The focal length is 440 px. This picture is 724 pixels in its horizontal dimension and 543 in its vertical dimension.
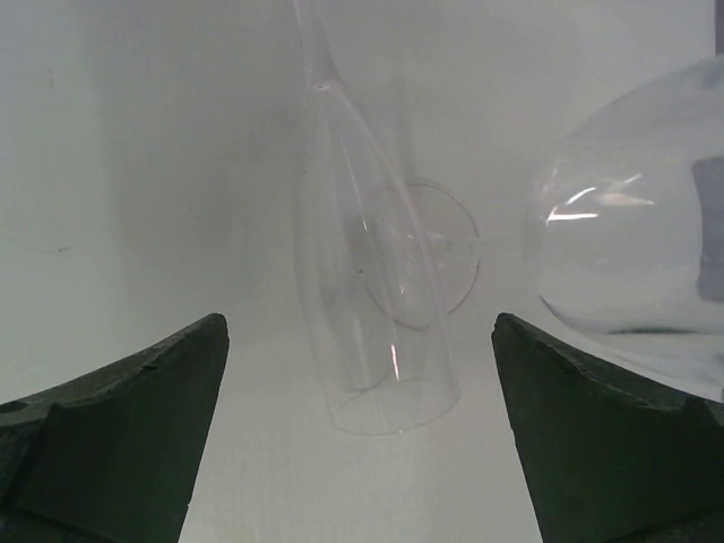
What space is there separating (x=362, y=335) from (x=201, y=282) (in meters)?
0.074

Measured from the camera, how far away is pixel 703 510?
63mm

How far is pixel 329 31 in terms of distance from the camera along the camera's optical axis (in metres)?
0.202

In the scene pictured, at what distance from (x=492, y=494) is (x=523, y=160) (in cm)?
18.2

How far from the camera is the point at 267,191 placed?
0.188 metres

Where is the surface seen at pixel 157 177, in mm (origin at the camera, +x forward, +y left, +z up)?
(171, 81, 37)

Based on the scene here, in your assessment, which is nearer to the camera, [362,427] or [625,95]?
[362,427]

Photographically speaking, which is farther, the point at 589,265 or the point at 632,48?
the point at 632,48

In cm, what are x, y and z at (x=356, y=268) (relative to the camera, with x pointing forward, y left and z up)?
(20.4, 0.4, 0.1)

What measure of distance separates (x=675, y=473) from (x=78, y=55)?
211mm

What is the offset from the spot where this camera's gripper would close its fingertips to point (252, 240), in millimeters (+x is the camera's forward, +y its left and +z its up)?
(36, 45, 30)

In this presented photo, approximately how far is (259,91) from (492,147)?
12.4 centimetres

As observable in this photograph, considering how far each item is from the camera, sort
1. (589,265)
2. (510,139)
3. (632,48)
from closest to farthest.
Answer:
(510,139) → (589,265) → (632,48)

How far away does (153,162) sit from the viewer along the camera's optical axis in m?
0.170

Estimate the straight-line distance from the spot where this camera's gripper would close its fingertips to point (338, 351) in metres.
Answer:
0.054

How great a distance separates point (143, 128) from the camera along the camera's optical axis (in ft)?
0.555

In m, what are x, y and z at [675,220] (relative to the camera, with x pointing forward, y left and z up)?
(0.299, -0.212, 0.035)

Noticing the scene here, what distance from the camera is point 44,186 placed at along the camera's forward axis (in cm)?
15.6

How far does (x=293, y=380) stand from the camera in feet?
0.625

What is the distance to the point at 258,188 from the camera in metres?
0.187

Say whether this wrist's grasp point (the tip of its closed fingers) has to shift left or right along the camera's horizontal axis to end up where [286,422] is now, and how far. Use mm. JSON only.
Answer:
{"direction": "left", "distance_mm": 32}

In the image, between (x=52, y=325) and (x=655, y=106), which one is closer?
(x=52, y=325)

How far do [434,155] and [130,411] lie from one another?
0.180m

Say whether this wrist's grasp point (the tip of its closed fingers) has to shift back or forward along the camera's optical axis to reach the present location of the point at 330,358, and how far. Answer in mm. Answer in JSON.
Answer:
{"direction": "forward", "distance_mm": 48}

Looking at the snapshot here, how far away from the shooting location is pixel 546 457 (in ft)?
0.356

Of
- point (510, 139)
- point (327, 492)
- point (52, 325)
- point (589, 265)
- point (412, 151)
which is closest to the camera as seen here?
point (52, 325)

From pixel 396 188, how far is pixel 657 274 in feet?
0.654
